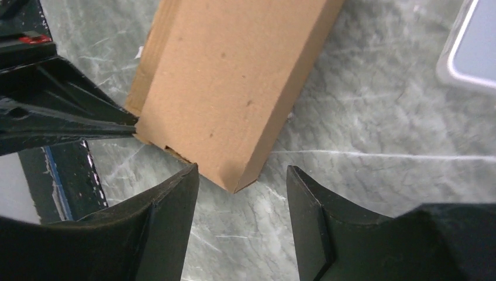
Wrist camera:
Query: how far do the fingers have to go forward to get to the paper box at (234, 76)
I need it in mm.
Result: 51 mm
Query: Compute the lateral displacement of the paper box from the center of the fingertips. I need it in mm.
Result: 6 mm to the left
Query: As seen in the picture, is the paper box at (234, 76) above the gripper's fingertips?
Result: yes
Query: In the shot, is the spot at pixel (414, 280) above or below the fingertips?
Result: below
